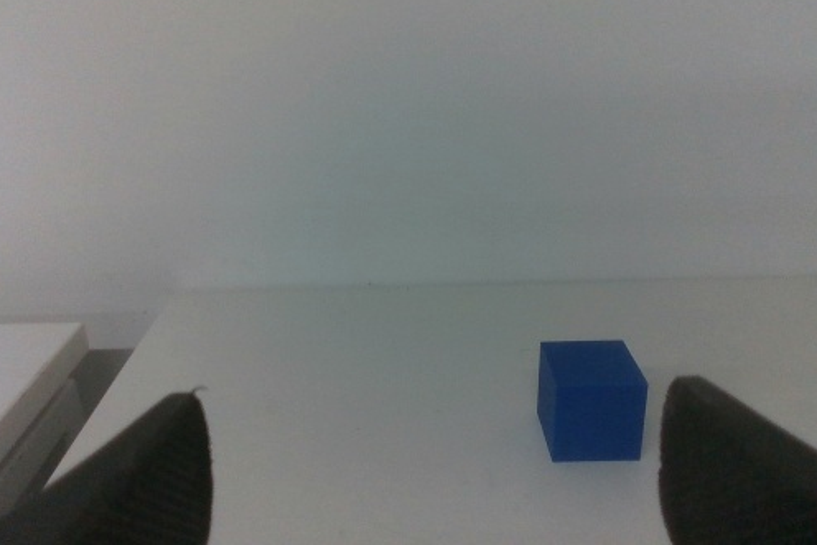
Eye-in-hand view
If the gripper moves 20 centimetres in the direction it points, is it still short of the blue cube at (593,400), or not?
Yes.
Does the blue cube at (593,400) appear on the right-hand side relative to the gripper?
Yes.
